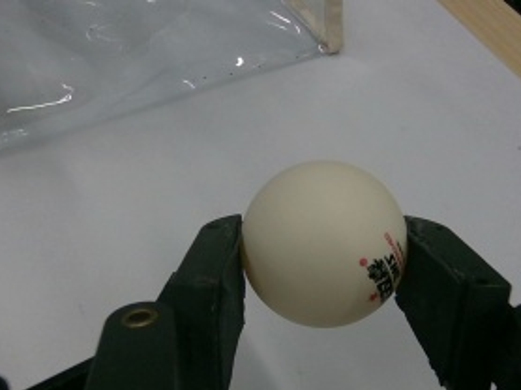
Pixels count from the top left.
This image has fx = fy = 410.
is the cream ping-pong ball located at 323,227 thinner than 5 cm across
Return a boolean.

true

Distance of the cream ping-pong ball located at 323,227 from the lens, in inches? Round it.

3 in

